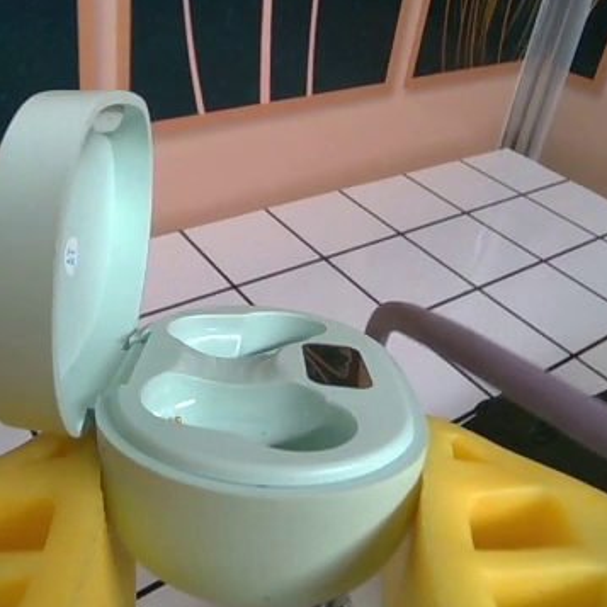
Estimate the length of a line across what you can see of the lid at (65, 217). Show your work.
Physical span ≈ 3.6 cm
Edge pixels: (42, 429), (80, 92)
Apparent span = √((80 − 42)² + (429 − 92)²) = 339 px
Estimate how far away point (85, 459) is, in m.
0.07
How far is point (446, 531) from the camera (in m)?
0.06
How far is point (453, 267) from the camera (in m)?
0.64
